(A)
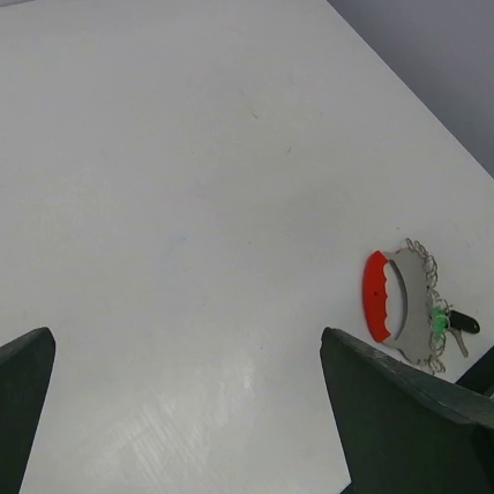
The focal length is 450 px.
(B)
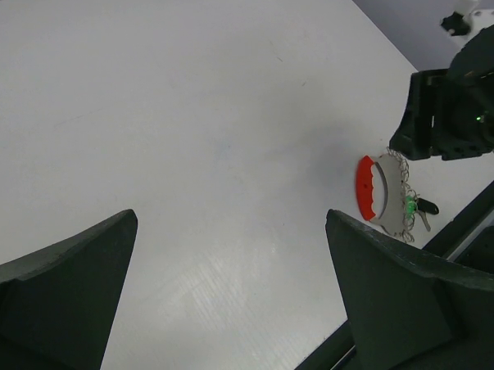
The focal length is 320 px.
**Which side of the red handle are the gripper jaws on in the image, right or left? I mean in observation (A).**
left

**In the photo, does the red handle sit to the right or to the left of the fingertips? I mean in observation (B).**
right

